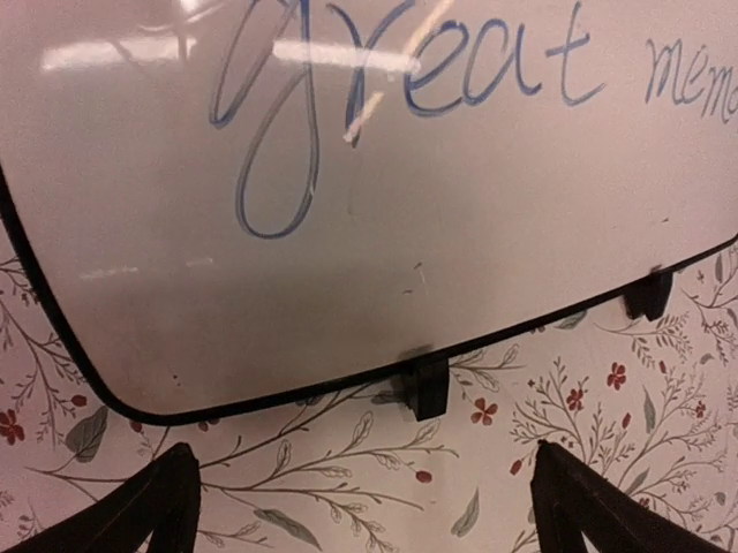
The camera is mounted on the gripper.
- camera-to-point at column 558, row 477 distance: 78 millimetres
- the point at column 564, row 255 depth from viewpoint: 146 millimetres
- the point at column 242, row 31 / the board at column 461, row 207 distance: 81 millimetres
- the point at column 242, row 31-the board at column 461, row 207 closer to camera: the point at column 242, row 31
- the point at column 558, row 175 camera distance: 125 millimetres
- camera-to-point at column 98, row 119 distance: 74 millimetres
